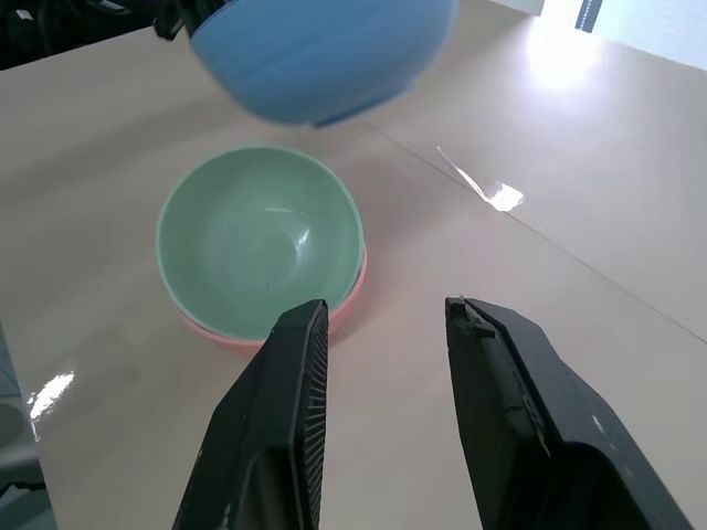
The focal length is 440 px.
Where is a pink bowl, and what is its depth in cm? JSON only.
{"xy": [200, 330], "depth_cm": 25.4}
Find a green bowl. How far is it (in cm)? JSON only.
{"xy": [261, 232], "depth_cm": 30.2}
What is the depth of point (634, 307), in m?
0.32
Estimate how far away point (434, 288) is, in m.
0.34
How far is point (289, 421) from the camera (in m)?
0.06
